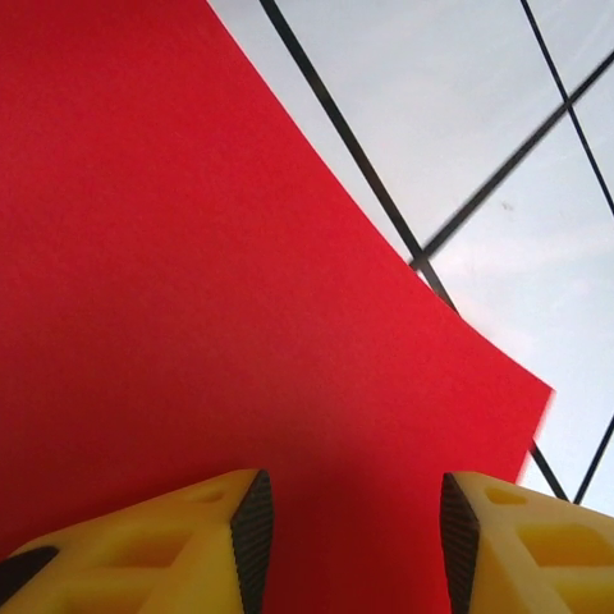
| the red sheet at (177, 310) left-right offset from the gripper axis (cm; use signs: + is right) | -3.3 |
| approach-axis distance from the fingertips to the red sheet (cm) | 1.3 |
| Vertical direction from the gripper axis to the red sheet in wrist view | up |
